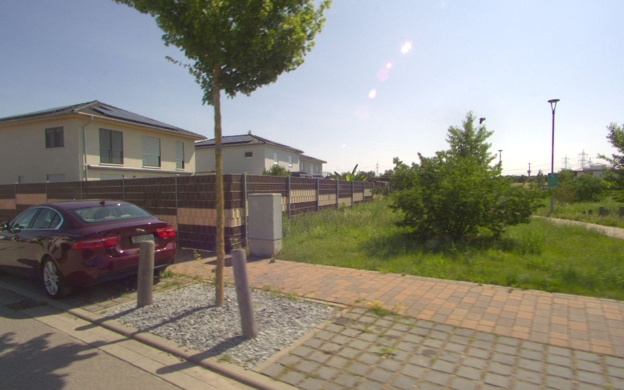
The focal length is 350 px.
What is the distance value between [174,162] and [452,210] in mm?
24267

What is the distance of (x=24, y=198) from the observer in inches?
560

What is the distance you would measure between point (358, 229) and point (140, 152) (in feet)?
63.8

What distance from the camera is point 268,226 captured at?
7.78 m

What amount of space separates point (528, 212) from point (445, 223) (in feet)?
5.87

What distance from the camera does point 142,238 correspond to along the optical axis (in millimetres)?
5596

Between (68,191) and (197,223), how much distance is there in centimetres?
683

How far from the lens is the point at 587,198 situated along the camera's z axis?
2818 centimetres

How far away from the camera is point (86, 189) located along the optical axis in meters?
11.9

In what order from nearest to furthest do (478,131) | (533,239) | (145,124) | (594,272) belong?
(594,272) < (533,239) < (478,131) < (145,124)

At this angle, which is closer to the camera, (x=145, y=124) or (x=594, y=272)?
(x=594, y=272)

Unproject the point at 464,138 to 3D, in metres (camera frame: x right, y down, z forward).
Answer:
(6.78, -2.39, 15.73)

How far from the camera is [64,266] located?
505 cm

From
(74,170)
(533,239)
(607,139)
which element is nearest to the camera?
(533,239)

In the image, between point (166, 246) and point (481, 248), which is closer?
point (166, 246)

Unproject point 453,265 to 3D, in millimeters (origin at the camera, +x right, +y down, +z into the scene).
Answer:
(2560, 1217, 6392)

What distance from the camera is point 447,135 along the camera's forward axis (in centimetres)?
1651

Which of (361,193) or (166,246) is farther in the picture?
(361,193)

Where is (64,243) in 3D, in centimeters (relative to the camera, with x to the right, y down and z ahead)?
(-360, 68, 511)

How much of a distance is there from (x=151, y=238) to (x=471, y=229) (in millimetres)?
6629

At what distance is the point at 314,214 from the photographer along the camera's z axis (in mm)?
11264

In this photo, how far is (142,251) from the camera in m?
4.61

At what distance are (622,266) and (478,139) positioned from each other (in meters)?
10.9
